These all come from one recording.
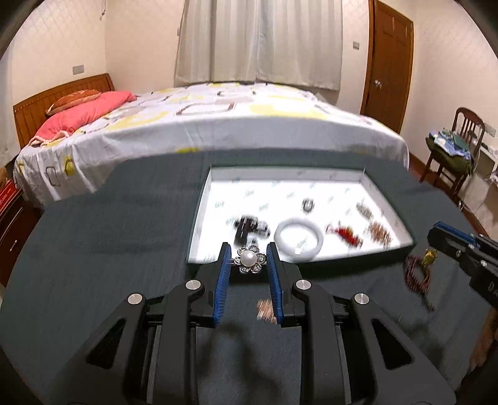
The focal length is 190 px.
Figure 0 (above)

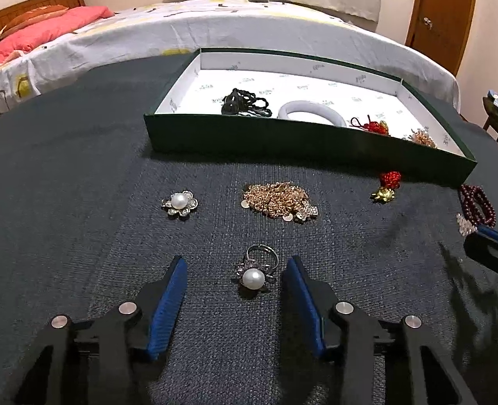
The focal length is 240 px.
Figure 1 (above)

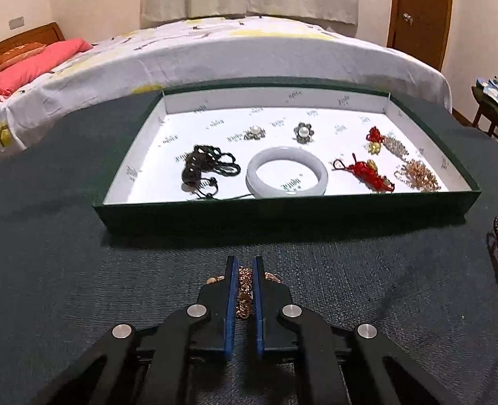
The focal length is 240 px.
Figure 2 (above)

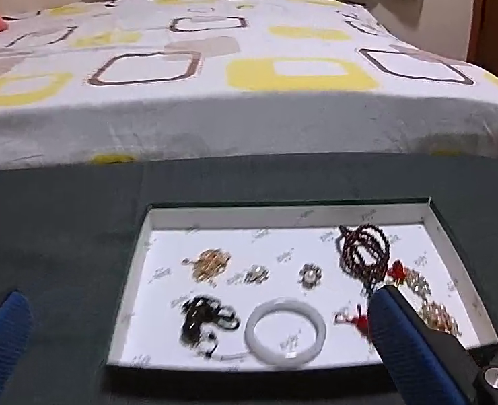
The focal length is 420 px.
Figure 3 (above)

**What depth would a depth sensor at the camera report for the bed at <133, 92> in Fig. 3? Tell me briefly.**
Its depth is about 66.4 centimetres.

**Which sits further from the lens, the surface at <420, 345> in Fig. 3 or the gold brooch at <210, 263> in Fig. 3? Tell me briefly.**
The gold brooch at <210, 263> in Fig. 3 is farther.

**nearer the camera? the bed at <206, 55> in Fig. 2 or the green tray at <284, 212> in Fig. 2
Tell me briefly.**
The green tray is nearer.

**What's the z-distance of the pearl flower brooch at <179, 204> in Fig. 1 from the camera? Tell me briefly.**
Estimated at 14.5 centimetres.

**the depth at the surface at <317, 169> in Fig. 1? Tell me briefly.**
Somewhere near 18.1 centimetres.

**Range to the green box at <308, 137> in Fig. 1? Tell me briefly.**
Estimated at 16.9 centimetres.

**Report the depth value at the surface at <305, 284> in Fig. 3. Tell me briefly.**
Depth: 39.7 centimetres.

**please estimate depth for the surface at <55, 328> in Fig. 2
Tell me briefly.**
I'd say 10.7 centimetres.

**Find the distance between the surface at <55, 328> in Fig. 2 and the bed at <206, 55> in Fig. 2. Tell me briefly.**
Somewhere around 52.2 centimetres.

